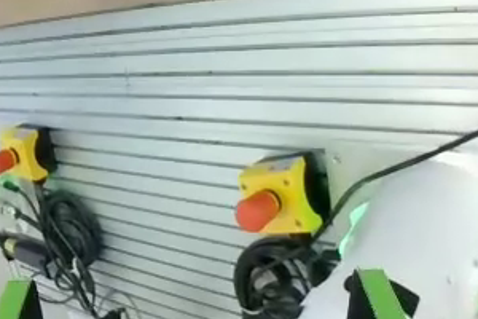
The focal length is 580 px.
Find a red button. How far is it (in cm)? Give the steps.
Pixel: (262, 206)
Opposite edges: (240, 226), (273, 194)
Apparent size = sqrt((273 - 240)^2 + (226 - 194)^2) = 46 px
Real size: about 4.9 cm
Distance = focal length * real size / apparent size = 580 * 4.9 / 46 = 61.8 cm
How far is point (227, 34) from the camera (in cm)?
65.5
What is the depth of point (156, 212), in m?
0.854
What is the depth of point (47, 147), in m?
0.951
